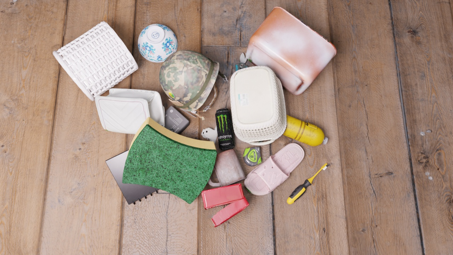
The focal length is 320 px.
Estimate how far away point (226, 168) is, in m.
1.004
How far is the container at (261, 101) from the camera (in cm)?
105.6
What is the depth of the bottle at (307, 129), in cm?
110.8
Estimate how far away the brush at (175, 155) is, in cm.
98.3
